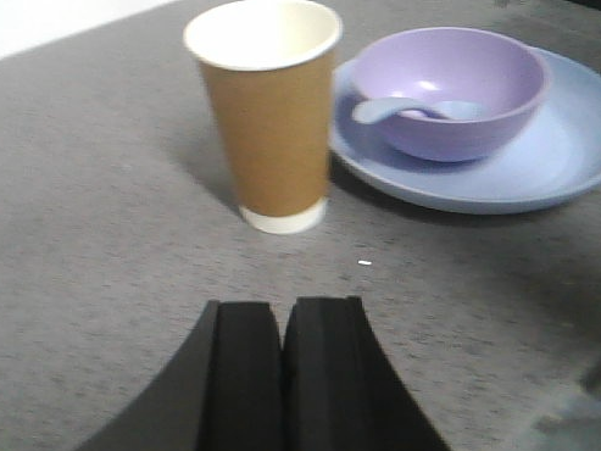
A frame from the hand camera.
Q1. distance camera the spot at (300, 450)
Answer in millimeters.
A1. 77

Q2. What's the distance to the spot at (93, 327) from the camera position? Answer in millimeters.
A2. 354

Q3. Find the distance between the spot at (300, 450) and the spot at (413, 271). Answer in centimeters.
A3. 30.1

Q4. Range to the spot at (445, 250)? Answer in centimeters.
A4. 38.1

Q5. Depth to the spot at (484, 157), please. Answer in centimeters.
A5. 43.7

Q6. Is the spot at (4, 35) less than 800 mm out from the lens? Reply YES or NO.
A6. YES

